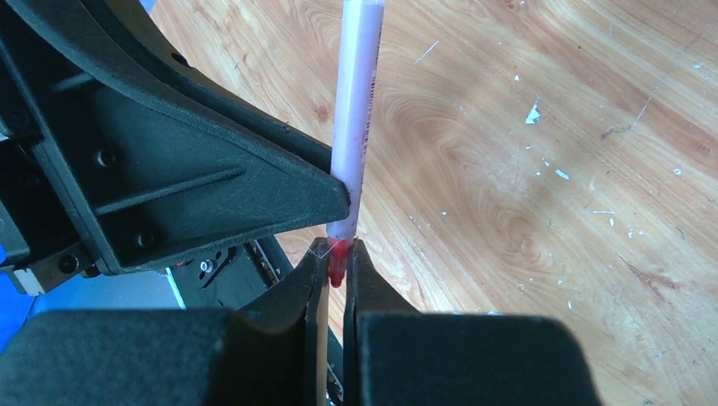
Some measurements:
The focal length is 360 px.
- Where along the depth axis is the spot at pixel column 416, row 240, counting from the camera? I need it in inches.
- ~10.7 in
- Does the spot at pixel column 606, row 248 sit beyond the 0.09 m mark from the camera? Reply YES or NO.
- YES
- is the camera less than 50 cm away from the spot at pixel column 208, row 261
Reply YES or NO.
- YES
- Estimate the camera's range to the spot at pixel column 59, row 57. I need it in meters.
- ~0.106 m
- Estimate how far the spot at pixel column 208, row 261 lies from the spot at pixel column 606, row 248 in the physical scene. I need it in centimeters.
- ~34.7 cm
